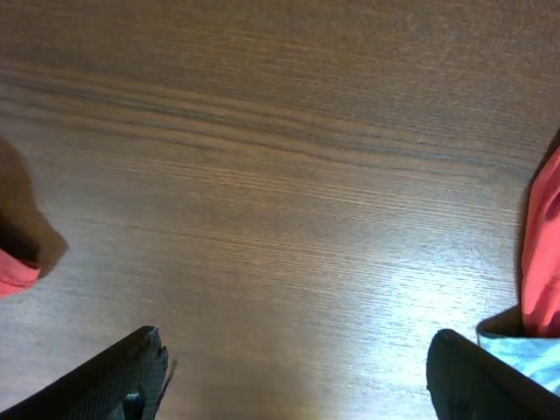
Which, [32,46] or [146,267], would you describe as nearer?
[32,46]

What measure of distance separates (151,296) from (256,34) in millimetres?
213

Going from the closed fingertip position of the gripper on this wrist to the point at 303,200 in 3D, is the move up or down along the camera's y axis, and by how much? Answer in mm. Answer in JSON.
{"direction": "up", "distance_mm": 42}

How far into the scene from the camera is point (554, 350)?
0.892ft

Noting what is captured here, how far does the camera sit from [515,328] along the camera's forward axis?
29.4 cm

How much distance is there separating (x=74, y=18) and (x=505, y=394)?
0.945ft

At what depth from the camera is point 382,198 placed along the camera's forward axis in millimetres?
265

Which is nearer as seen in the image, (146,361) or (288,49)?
(146,361)

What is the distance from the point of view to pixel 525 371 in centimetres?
28.4

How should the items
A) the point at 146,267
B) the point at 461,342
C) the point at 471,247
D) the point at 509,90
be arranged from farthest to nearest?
the point at 146,267 → the point at 471,247 → the point at 509,90 → the point at 461,342

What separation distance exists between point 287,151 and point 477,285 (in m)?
0.178

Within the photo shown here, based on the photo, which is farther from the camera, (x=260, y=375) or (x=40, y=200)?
(x=260, y=375)

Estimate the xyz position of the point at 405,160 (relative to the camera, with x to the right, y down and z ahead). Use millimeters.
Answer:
(86, -34, 255)

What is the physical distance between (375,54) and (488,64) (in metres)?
0.071

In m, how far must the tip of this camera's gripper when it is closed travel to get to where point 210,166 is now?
0.191

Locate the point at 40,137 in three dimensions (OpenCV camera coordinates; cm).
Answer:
(-16.7, -5.1, 26.9)

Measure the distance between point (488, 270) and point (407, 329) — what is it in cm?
7.8

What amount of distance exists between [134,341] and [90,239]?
0.240 m

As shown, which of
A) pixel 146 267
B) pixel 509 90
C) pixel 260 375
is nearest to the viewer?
pixel 509 90

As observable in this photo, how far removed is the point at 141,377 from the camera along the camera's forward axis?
0.083 m

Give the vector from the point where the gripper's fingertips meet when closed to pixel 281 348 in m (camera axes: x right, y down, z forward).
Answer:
(-0.002, 0.081, 0.222)

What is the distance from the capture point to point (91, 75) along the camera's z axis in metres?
0.252

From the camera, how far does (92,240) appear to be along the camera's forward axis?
295mm

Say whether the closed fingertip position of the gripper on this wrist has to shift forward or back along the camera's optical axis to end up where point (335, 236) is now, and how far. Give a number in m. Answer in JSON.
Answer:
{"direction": "forward", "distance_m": 0.183}

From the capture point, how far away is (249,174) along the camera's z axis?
26.7cm

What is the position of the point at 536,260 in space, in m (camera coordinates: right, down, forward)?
(0.181, 0.036, 0.258)

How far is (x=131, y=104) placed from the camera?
0.256 metres
